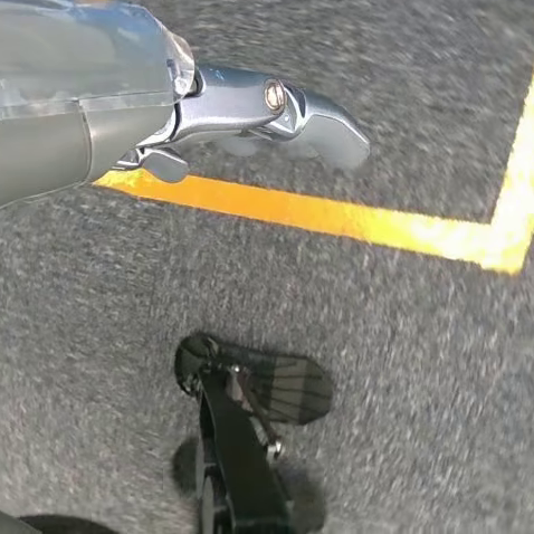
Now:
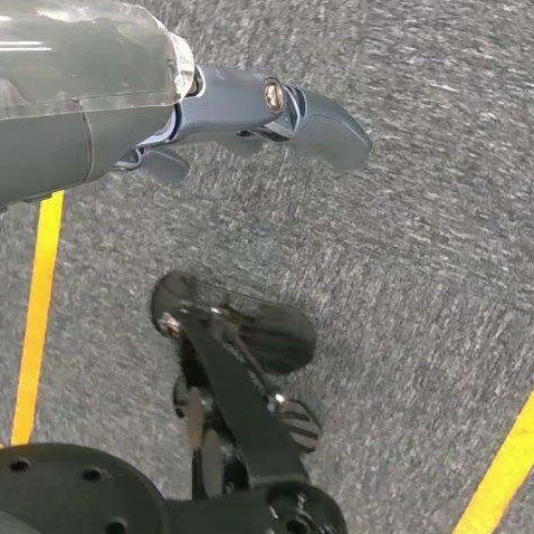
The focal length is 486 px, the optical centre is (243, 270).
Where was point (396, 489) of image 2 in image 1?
out of view
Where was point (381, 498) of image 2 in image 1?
out of view
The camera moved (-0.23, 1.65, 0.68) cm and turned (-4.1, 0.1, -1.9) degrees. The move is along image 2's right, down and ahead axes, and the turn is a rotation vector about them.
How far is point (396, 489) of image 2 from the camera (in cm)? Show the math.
In image 1: out of view, so can't triangulate
Depth by eye ≈ 58.2 cm
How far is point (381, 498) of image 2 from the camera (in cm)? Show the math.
In image 1: out of view, so can't triangulate
Depth by eye ≈ 59.1 cm
